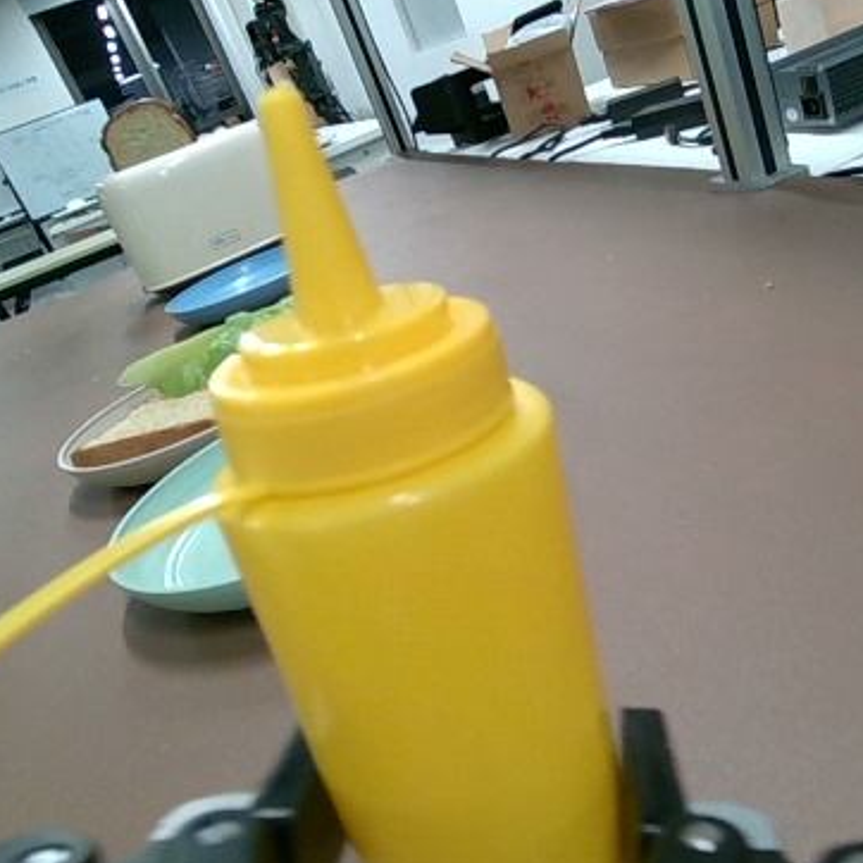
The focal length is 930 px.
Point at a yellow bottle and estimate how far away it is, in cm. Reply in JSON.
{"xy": [406, 556], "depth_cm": 9.9}
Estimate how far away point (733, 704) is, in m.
0.247
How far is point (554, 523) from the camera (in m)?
0.111
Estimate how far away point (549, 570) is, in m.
0.111
